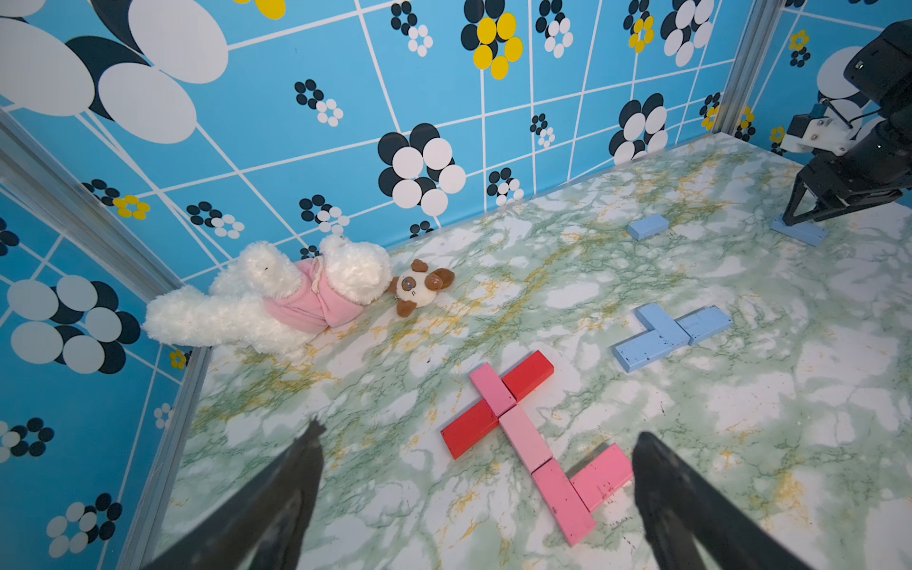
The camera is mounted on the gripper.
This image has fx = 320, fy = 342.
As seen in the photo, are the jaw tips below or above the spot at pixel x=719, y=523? Above
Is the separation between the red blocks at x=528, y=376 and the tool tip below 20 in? Yes
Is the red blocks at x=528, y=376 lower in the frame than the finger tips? No
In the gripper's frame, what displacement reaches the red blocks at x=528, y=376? Right by 2.8 in / down by 8.0 in / forward by 9.2 in
